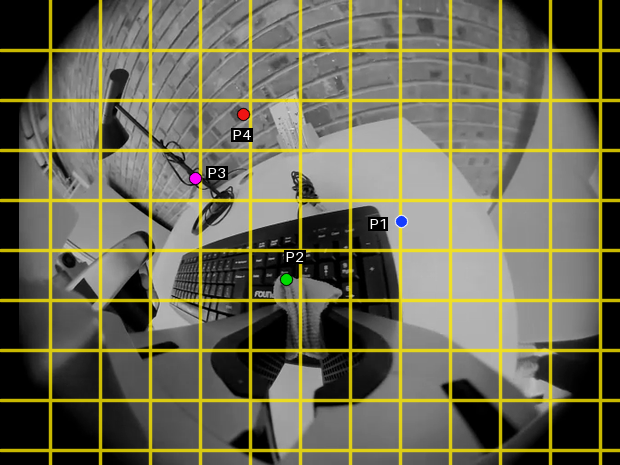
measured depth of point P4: 30 cm
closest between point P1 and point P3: Point P1
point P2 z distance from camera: 10 cm
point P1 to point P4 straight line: 47 cm
